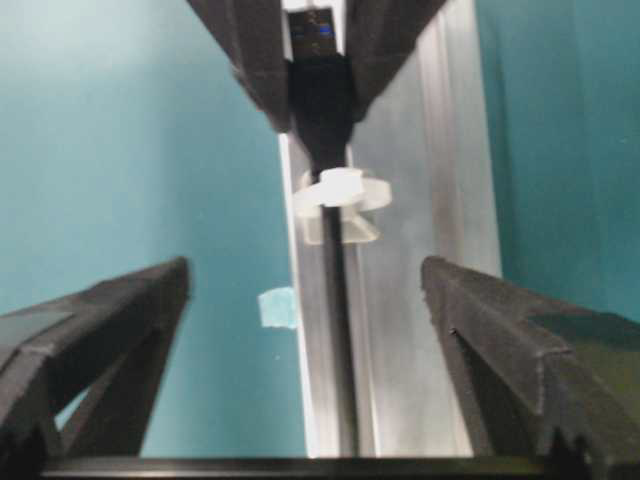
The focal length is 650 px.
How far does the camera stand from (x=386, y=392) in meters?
0.184

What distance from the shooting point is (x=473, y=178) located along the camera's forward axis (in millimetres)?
185

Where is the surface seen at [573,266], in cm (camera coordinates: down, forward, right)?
(0.5, 21.5, 8.5)

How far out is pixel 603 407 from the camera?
0.077 m

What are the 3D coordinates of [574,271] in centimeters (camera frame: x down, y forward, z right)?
(0.7, 21.5, 8.5)

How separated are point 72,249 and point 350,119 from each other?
12.1cm

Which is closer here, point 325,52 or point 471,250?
point 325,52

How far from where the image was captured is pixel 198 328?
209mm

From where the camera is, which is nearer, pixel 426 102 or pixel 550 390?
pixel 550 390

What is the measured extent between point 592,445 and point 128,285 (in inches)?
3.40

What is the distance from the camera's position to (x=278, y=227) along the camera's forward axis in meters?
0.211

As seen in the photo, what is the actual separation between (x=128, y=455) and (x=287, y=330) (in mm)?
94

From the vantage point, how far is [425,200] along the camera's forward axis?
184mm

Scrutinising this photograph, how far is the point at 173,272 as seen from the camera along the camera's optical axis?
14.0 cm

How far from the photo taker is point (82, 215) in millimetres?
208

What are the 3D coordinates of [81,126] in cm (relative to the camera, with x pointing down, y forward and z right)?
(-4.0, 20.8, -7.5)

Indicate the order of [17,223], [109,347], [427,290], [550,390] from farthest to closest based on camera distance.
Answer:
[17,223] > [427,290] > [109,347] > [550,390]

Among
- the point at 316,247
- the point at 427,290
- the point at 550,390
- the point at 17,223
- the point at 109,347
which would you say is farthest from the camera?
the point at 17,223

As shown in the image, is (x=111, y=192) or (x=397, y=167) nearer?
(x=397, y=167)

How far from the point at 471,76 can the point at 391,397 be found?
0.308 ft

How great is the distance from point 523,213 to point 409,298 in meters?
0.058

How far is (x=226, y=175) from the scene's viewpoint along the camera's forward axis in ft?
0.689
